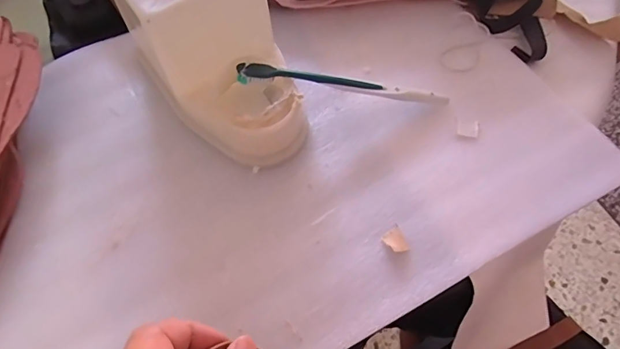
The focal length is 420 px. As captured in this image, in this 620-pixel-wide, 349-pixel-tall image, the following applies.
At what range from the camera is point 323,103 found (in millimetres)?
383

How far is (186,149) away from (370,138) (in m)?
0.159

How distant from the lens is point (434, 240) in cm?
31.5

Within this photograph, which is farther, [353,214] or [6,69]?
[6,69]

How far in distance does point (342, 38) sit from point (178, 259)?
265 mm

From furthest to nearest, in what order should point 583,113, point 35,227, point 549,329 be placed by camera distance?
point 549,329 → point 583,113 → point 35,227

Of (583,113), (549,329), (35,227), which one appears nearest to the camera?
(35,227)

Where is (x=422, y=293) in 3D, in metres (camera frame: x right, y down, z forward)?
(0.080, 0.084, 0.294)

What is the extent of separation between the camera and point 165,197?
0.339 meters

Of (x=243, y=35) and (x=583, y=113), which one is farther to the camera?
(x=583, y=113)

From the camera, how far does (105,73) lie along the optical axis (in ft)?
1.314

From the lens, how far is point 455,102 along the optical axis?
0.375m

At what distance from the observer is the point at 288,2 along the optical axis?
1.436 feet

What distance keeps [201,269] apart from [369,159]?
6.37 inches

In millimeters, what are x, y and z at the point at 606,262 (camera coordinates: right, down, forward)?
(722, 214, 1010)

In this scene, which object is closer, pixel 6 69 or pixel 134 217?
pixel 134 217

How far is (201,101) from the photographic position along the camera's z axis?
336mm

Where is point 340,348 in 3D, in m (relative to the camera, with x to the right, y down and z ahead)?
(0.021, 0.116, 0.278)

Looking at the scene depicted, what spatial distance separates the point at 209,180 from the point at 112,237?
0.282 ft

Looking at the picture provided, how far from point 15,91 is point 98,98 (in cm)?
6.5

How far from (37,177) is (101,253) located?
101mm

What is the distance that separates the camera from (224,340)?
22.9cm

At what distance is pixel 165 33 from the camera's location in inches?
11.74
